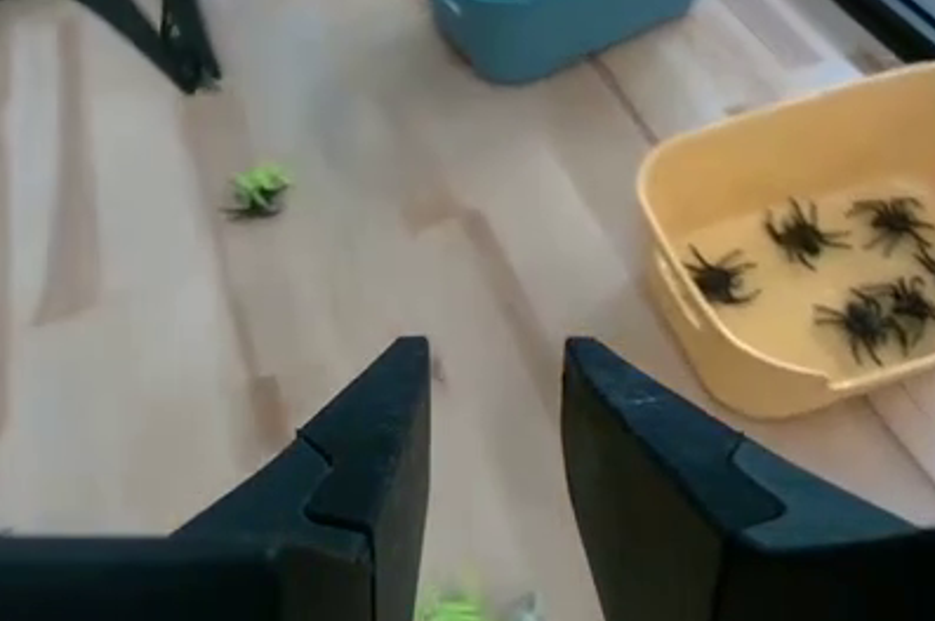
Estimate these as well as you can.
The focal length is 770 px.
To tow the small black spider @ 797,234 farther from the green spider @ 262,184, which way should the robot drag it, right or left?
right
Which half of the picture (left or right) would you mask so that the green spider @ 262,184 disappears?
left
